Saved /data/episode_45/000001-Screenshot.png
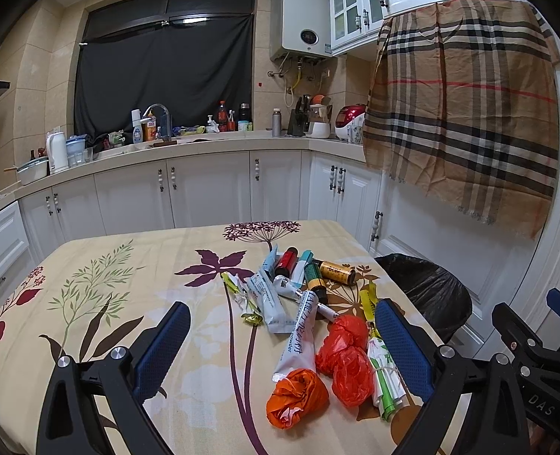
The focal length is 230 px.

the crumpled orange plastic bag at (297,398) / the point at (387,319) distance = 0.113 m
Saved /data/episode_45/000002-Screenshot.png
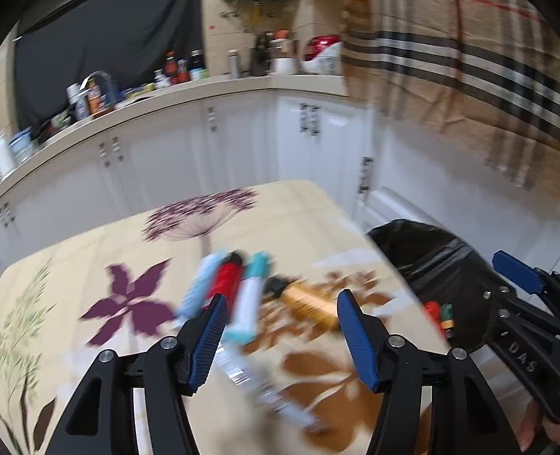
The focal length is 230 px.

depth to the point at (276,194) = 0.335 m
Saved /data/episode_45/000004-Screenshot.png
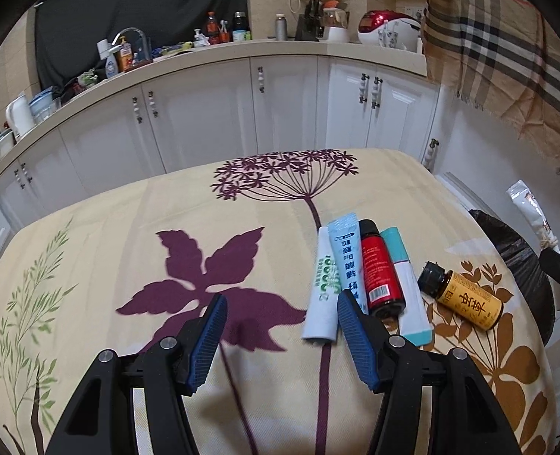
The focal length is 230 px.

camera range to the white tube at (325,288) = 0.133 m
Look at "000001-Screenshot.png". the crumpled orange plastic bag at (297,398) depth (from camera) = 0.148 m
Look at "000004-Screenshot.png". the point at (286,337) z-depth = 0.122 m
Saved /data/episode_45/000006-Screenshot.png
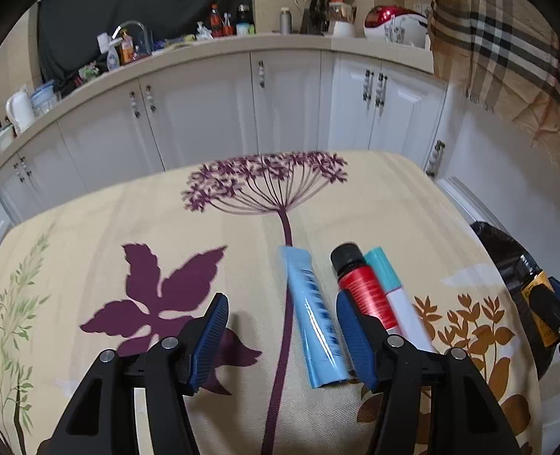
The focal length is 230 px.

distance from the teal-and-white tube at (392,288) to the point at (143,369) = 0.133 m
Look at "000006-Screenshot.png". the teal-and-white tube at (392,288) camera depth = 0.120 m
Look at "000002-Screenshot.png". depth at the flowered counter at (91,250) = 0.257 m
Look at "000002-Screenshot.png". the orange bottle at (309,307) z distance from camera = 0.165 m
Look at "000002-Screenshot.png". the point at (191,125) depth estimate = 0.886 m
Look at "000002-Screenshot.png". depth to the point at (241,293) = 0.191 m
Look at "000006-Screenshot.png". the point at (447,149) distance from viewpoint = 0.433 m
